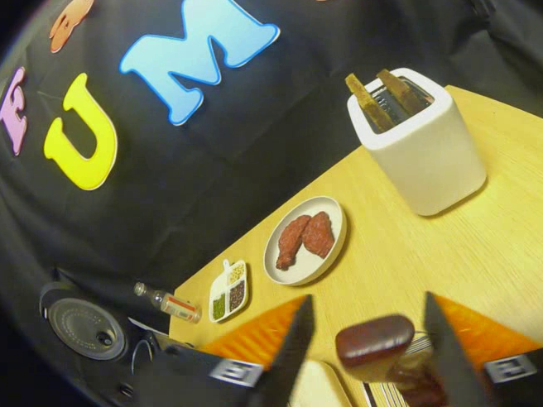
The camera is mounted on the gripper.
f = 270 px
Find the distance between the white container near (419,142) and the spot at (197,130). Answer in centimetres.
55 cm.
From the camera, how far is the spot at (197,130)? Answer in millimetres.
640 mm.
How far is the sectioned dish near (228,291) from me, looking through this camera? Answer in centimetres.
60 cm.
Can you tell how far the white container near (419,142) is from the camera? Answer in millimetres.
238 mm.
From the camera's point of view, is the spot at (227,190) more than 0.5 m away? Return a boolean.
True
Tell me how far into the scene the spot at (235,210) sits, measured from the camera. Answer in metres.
0.77 m.
